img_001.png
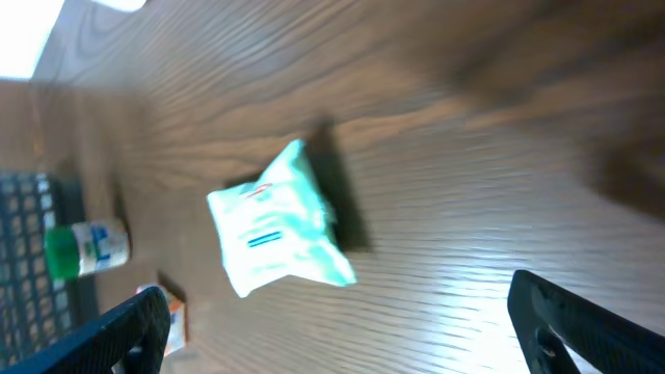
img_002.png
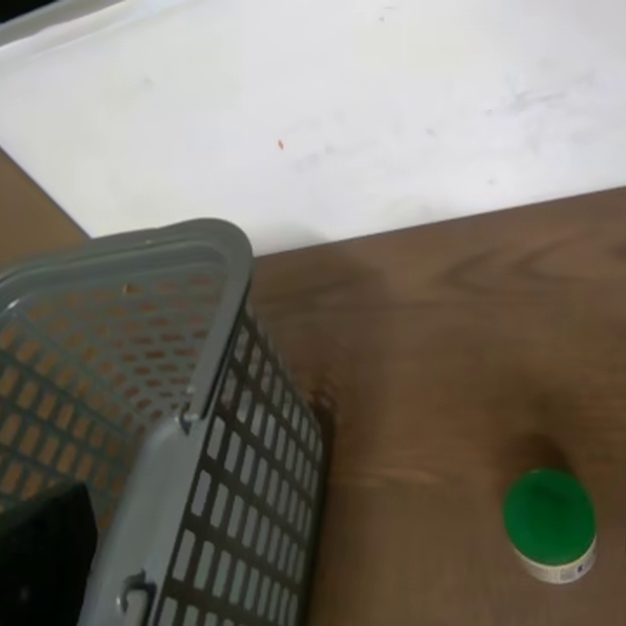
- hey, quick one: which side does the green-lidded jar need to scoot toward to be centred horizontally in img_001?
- right
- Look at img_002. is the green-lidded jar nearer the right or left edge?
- right
